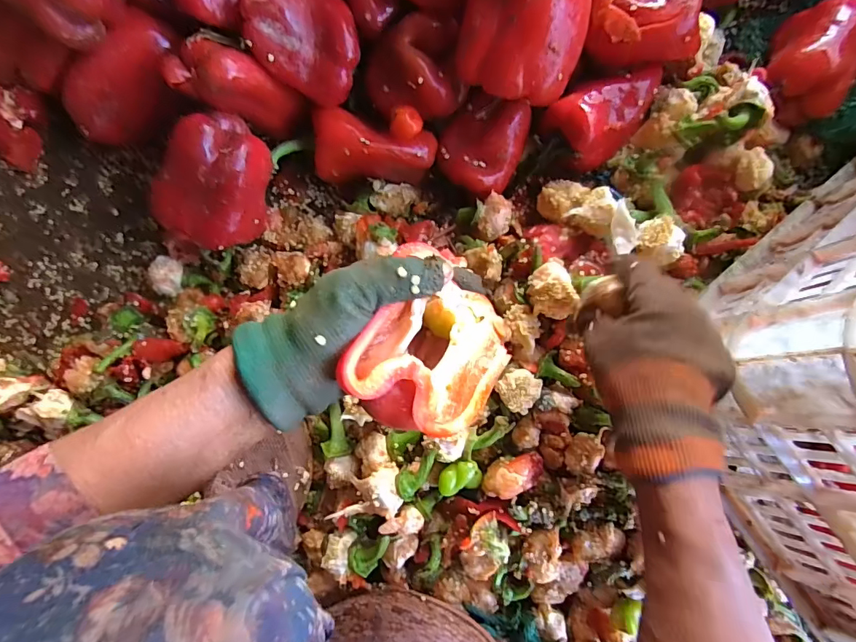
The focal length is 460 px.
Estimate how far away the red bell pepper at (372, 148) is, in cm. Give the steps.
Opposite edges: (314, 146), (437, 147)
Real span ≈ 11.1 cm
Span in pixels = √((437 − 314)² + (147 − 146)²) = 123 px
Depth = focal length × real span ÷ span in pixels = 460 × 11.1 ÷ 123 = 41.5 cm
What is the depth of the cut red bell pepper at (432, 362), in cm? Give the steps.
Opposite edges: (368, 413), (501, 318)
Real span ≈ 9.6 cm
Span in pixels = √((501 − 368)² + (413 − 318)²) = 163 px
Depth = focal length × real span ÷ span in pixels = 460 × 9.6 ÷ 163 = 27.1 cm
